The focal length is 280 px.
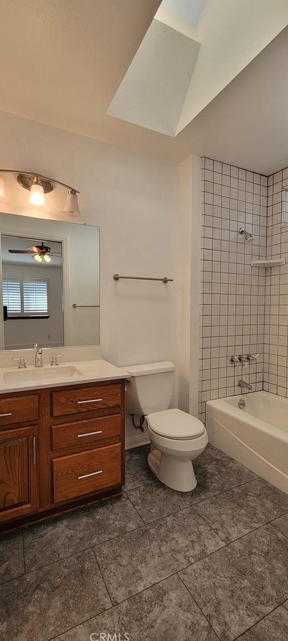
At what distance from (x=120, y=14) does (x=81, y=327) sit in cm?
164

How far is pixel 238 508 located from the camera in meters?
1.66

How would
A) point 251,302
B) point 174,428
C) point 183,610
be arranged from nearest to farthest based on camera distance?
point 183,610 → point 174,428 → point 251,302

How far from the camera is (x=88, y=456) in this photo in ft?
5.24

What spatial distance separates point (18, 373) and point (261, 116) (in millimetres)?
2235

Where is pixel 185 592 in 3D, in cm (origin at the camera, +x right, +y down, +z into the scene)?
(17, 113, 117)

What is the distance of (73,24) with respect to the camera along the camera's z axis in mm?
1228

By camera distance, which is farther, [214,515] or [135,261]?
[135,261]

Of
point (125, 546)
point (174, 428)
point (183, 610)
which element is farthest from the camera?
point (174, 428)

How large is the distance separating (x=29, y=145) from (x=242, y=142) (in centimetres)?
153

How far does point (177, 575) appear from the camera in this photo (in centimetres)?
124

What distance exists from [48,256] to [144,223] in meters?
0.84

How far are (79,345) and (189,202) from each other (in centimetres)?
147

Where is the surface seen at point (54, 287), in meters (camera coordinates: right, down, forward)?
(-0.63, -0.23, 1.96)

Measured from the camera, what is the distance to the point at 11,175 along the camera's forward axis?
5.88 ft

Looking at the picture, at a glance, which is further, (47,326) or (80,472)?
(47,326)

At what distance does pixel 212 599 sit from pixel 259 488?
859 mm

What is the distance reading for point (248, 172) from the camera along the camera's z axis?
8.46 feet

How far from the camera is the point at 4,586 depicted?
119cm

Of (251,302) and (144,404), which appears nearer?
(144,404)

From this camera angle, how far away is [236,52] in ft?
4.73

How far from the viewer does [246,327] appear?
2693mm

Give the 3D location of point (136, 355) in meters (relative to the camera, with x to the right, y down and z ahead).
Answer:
(-0.06, 0.29, 2.32)
